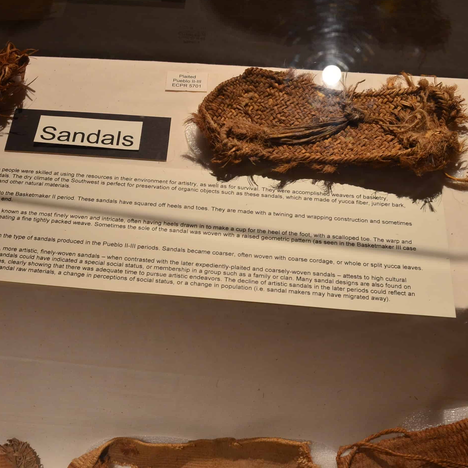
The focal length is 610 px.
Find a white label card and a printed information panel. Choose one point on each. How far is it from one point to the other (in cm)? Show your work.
White label card: pixel (88, 132), depth ≈ 54.8 cm
Printed information panel: pixel (177, 233), depth ≈ 49.0 cm
Gap across the image ≈ 12.4 cm
Depth gap = 54.8 − 49.0 = 5.8 cm
Total distance = √(gap across the image² + depth gap²) = √(12.4² + 5.8²) = 13.7 cm
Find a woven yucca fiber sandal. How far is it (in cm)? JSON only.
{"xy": [328, 126], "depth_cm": 53.4}
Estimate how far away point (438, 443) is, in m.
0.531
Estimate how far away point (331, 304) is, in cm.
46.1
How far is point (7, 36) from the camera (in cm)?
60.3
